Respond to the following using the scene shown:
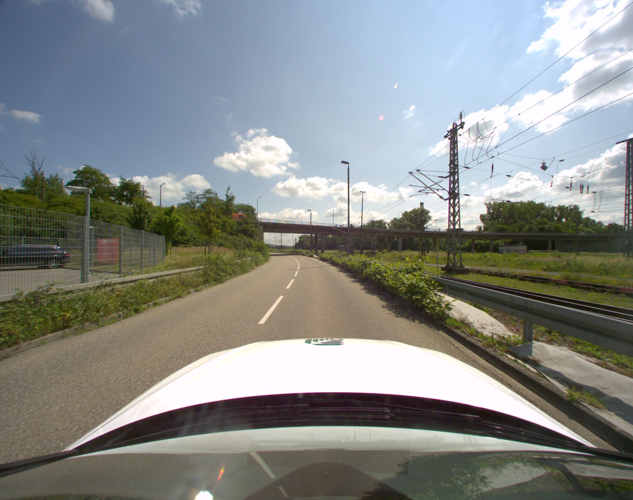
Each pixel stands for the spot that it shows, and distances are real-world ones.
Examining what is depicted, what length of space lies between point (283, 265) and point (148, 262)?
40.0ft

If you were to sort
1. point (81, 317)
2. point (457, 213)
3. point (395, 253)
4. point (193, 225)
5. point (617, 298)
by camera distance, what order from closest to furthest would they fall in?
point (81, 317), point (617, 298), point (457, 213), point (193, 225), point (395, 253)

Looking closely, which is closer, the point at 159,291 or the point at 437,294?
the point at 437,294

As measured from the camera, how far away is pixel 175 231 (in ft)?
74.2

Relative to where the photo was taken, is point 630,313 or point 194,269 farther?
point 194,269

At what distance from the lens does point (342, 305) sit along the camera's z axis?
6.28 meters

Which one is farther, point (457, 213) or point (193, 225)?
point (193, 225)

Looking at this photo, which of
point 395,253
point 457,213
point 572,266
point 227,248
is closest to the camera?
point 457,213

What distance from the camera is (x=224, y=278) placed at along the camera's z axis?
40.0 ft

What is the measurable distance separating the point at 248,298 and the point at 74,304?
154 inches

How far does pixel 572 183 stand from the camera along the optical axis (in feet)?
74.5

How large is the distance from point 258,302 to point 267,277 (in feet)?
21.5

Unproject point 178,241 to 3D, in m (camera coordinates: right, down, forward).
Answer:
(-19.96, -0.99, 33.10)

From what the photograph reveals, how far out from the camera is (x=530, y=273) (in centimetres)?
1729

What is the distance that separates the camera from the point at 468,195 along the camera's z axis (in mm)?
17909

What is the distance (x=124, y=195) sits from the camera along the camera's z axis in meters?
48.8

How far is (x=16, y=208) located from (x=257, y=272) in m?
31.8

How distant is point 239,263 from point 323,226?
5064 cm

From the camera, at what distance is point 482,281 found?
514 inches

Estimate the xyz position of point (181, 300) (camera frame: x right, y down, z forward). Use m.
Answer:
(-4.42, 1.61, 7.48)

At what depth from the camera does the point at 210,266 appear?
1111 centimetres

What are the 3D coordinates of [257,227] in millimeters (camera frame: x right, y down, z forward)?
(-14008, -4512, 51842)

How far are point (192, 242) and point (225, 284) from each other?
2892 cm
